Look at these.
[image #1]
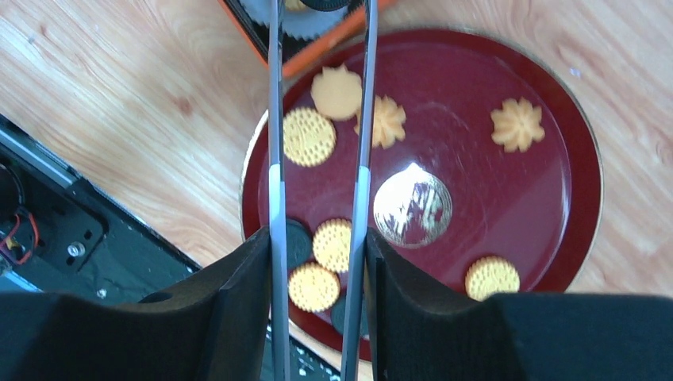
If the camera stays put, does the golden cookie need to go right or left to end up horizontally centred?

left

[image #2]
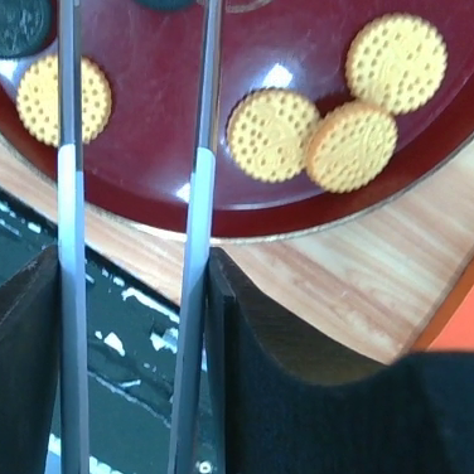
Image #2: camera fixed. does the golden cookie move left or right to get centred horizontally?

left

